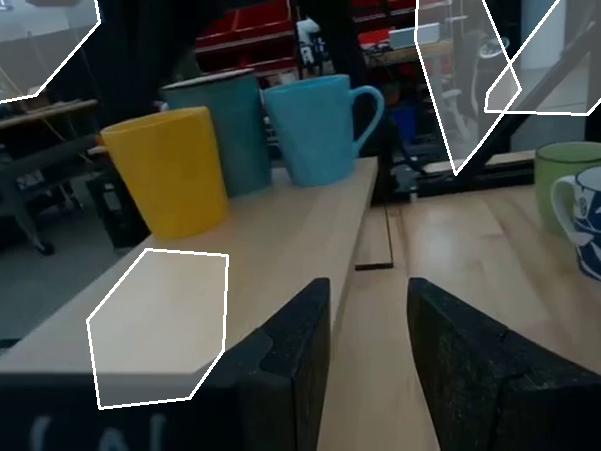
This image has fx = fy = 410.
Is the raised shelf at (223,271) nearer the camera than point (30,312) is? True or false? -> true
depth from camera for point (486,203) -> roughly 0.63 meters
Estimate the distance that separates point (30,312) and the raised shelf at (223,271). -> roughly 2.64 meters
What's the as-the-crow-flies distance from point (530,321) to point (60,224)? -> roughly 4.18 meters
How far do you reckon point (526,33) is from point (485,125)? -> roughly 3.59 meters
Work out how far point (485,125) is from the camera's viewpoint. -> roughly 1.75 meters
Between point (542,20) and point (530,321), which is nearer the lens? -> point (530,321)
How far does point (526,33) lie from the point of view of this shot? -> roughly 4.37 meters
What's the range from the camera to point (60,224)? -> roughly 3.82 meters
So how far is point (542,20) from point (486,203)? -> roughly 4.94 meters
